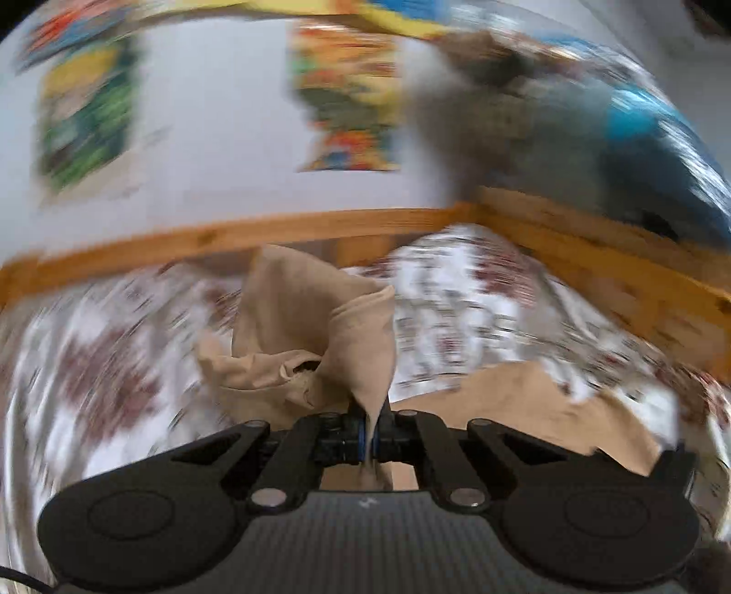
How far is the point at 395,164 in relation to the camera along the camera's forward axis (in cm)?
75.5

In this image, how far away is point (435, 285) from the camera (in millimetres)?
623

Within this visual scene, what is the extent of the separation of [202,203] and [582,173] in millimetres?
734

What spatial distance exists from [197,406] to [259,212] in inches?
17.17

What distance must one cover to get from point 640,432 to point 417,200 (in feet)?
2.32

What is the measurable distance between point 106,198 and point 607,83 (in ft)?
3.29

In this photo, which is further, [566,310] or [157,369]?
[566,310]

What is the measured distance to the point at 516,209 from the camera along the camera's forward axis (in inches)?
28.64

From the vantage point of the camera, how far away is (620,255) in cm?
49.4

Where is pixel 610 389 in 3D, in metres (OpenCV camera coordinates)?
(0.332, 0.101, 0.371)

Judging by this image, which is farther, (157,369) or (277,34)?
(277,34)

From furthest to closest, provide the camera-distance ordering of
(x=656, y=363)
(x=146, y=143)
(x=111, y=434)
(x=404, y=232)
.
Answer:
1. (x=404, y=232)
2. (x=146, y=143)
3. (x=656, y=363)
4. (x=111, y=434)

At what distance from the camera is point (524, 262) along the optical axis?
669 mm

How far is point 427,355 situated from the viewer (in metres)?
0.52

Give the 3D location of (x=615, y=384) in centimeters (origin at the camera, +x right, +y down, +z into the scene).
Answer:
(34.4, 9.7, 37.3)

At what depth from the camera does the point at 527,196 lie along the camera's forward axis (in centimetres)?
68.8

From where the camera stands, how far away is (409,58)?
0.65 m
